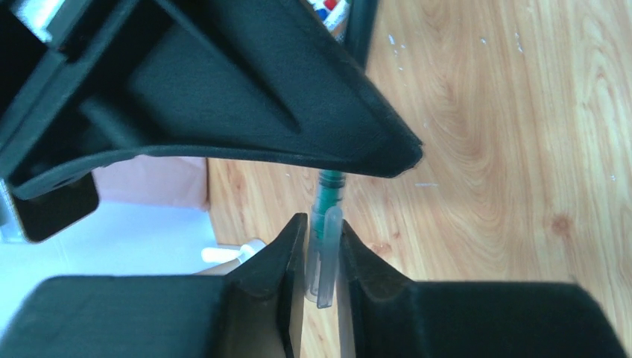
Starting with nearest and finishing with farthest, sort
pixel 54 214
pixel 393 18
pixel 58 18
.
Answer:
pixel 58 18 → pixel 54 214 → pixel 393 18

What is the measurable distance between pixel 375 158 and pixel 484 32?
19.8 cm

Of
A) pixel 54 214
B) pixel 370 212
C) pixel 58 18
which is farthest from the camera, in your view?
pixel 370 212

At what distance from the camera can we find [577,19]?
194 millimetres

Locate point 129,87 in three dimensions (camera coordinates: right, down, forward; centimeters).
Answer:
(-5.6, -2.8, 9.3)

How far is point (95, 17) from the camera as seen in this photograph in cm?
7.2

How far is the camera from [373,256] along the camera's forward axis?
3.77 inches

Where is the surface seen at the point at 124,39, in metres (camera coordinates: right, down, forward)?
(-0.048, -0.035, 0.078)

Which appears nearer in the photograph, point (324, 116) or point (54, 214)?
point (324, 116)

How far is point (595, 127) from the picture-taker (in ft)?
0.654

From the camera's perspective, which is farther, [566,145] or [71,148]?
[566,145]

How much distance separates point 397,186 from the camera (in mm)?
316

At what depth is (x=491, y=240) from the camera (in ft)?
0.863

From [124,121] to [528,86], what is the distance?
24.1 cm

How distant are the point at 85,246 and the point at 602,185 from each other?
2.219ft

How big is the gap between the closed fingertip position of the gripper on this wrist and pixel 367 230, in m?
0.218

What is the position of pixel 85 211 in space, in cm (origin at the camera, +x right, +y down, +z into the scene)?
(-11.5, 1.4, 15.5)

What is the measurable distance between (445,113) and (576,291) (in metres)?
0.252

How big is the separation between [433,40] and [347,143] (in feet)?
0.691

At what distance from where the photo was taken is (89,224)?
54.5 cm

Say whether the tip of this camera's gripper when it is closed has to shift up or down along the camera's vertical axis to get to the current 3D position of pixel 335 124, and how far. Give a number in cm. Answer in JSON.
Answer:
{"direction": "up", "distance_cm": 3.5}

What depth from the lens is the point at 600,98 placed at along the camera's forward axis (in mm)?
195

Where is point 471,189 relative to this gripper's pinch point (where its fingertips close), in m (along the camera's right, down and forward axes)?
(0.124, -0.013, 0.115)

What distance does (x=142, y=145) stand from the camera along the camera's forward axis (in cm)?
9.1

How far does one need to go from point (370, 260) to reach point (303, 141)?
0.039m

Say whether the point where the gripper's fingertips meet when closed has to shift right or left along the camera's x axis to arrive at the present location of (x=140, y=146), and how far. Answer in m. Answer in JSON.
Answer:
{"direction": "left", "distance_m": 0.051}

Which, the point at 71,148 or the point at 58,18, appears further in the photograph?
the point at 71,148
